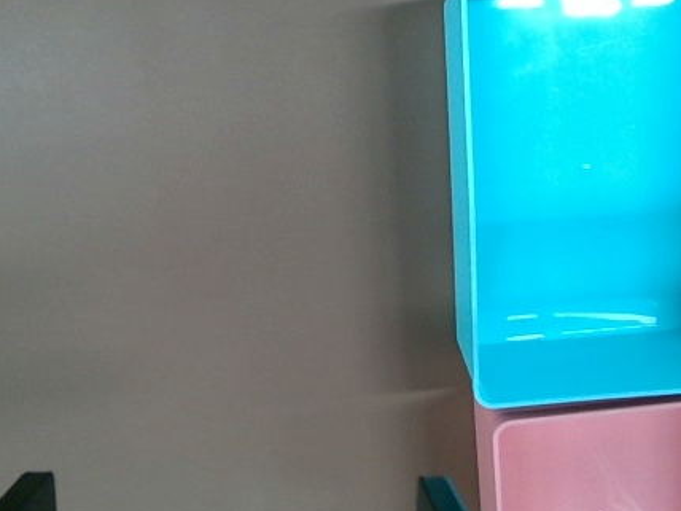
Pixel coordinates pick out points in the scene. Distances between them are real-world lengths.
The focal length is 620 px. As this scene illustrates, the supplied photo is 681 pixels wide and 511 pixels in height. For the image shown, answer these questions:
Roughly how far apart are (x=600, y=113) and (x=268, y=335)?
333mm

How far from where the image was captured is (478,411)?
542mm

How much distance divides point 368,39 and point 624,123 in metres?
0.220

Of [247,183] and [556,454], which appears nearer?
[247,183]

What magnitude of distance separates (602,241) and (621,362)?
10.3cm

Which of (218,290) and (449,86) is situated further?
(218,290)

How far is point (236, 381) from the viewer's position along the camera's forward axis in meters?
0.555

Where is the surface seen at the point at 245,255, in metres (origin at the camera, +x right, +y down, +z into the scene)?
(-0.083, 0.000, 0.531)

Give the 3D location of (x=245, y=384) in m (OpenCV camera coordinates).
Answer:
(-0.087, 0.118, 0.556)

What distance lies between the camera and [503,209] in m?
0.534

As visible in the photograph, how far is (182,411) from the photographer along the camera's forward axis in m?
0.559

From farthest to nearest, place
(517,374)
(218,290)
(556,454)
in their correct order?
(556,454)
(218,290)
(517,374)

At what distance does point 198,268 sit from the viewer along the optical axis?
20.90 inches

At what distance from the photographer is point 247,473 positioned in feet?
1.889

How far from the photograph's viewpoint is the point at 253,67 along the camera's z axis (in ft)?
1.636

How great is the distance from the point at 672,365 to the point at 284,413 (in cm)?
32.1

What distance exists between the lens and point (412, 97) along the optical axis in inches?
20.12

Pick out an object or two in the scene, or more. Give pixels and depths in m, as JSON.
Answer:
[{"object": "blue bin", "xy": [463, 169], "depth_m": 0.448}]
